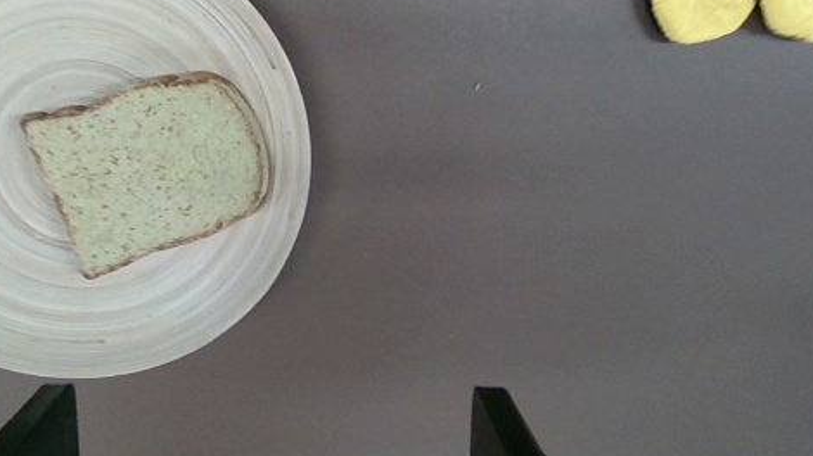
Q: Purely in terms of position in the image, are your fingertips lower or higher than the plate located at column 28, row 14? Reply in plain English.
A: The fingertips are lower in the image.
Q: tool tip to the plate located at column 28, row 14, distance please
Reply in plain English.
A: 347 millimeters.
